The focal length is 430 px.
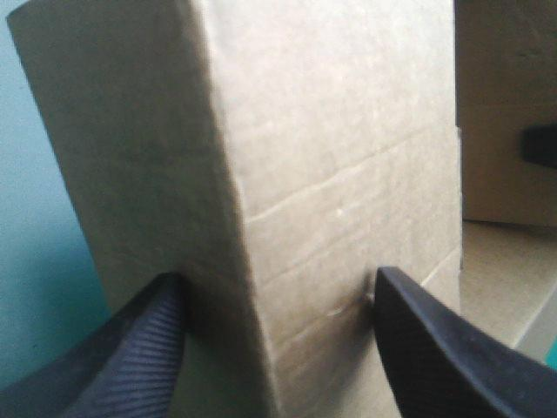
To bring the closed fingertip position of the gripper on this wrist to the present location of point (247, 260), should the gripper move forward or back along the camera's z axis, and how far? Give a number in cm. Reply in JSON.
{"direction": "back", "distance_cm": 2.8}

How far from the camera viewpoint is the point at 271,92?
0.092 meters

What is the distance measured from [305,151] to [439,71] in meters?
0.080

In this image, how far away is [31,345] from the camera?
279 millimetres

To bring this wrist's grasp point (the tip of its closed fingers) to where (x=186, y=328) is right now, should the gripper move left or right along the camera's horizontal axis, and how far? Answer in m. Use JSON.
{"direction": "left", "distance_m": 0.027}

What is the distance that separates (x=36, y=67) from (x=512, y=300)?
24.8 centimetres

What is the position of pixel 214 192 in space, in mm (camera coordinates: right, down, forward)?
(-13, 1, 90)

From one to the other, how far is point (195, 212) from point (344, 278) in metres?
0.047

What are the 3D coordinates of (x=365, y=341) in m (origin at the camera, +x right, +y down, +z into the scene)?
(0.027, 0.046, 0.130)

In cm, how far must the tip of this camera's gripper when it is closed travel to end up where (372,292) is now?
3.0

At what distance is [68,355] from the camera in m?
0.079

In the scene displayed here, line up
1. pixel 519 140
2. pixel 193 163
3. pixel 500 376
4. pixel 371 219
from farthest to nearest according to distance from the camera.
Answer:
pixel 519 140 > pixel 371 219 > pixel 193 163 > pixel 500 376

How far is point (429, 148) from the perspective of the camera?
0.154 metres

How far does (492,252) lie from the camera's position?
0.936 ft

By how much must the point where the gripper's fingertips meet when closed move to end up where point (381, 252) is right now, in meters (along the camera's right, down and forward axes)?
(0.031, -0.012, 0.013)

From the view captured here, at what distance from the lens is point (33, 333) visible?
282 mm

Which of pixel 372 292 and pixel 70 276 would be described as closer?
pixel 372 292

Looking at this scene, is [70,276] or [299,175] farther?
[70,276]

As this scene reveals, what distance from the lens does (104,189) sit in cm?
13.9

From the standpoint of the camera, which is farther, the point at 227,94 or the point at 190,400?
the point at 190,400

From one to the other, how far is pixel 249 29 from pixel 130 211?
69 mm

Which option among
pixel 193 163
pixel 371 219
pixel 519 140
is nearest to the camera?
pixel 193 163

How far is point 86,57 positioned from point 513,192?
293 mm

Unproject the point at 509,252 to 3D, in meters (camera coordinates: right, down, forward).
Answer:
(0.154, 0.042, 0.285)

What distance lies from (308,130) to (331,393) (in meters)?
0.073

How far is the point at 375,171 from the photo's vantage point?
0.414 ft

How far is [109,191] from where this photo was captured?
0.135 metres
